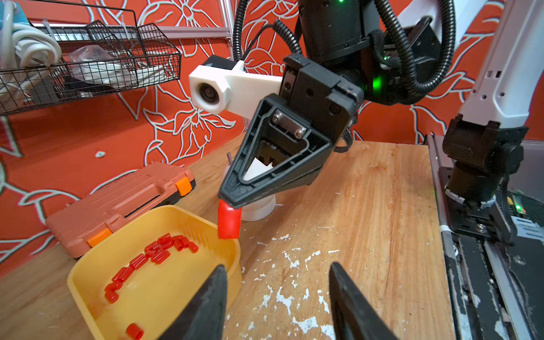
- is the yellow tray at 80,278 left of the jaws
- yes
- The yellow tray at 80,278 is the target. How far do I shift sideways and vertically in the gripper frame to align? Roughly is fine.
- Left 29 cm / down 18 cm.
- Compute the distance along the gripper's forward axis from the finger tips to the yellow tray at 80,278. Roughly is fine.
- Roughly 12 cm.
